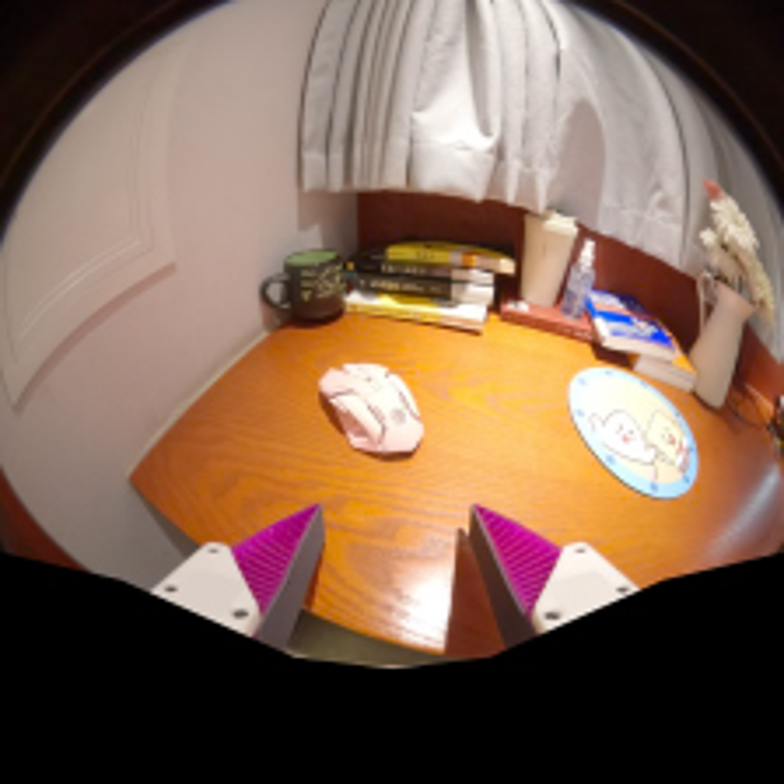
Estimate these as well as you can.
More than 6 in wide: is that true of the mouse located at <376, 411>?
no
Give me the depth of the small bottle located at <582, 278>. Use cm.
38 cm
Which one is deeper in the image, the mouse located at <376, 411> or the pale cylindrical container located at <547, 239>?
the pale cylindrical container
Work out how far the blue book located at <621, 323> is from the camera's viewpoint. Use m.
0.37 m
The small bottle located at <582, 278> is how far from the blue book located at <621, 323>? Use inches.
4 in
